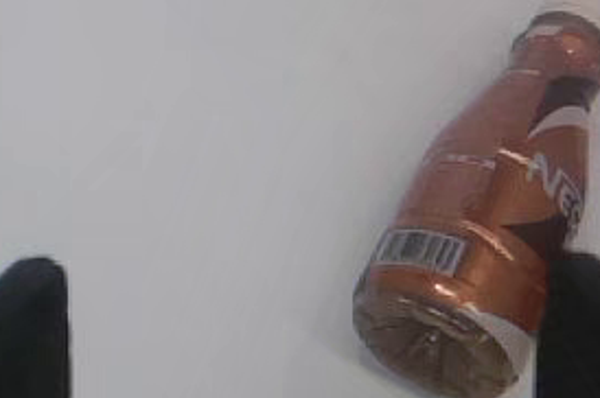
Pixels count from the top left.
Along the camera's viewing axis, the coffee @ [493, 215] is 0.339 m out.
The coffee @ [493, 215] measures 0.052 m across.
